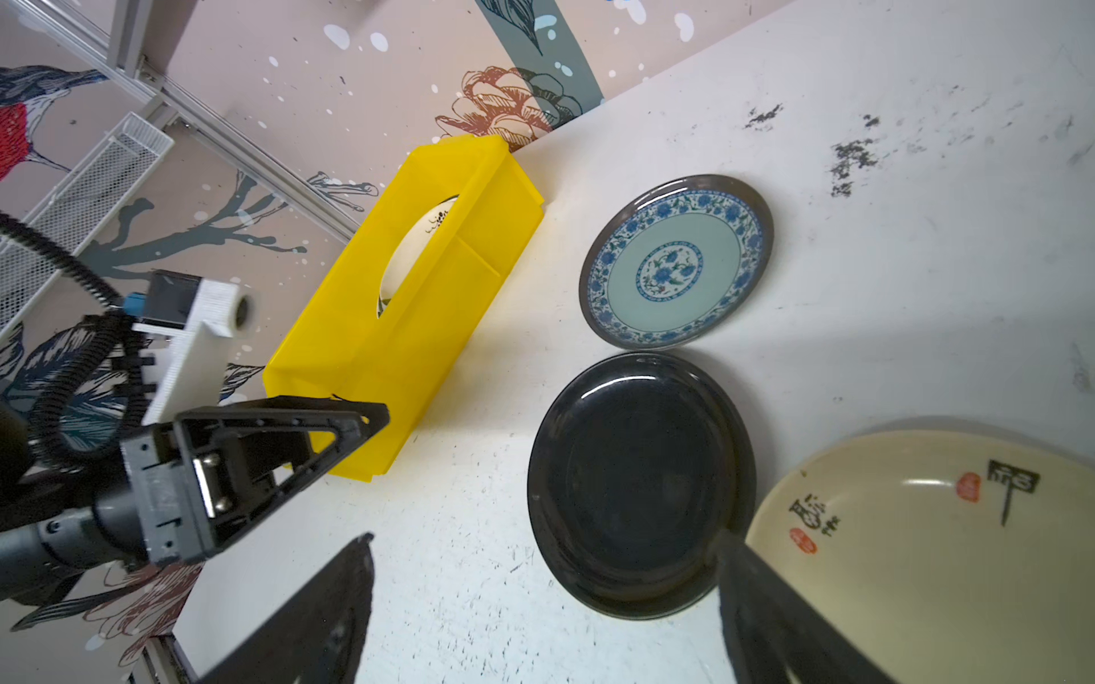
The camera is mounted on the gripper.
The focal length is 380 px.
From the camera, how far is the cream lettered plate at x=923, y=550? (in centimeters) The camera sees the cream lettered plate at x=923, y=550 at a depth of 16.6 centimeters.
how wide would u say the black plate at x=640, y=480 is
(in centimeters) The breadth of the black plate at x=640, y=480 is about 14.4 centimeters.
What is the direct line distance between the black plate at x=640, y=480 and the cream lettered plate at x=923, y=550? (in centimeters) The black plate at x=640, y=480 and the cream lettered plate at x=923, y=550 sit about 13.1 centimeters from each other.
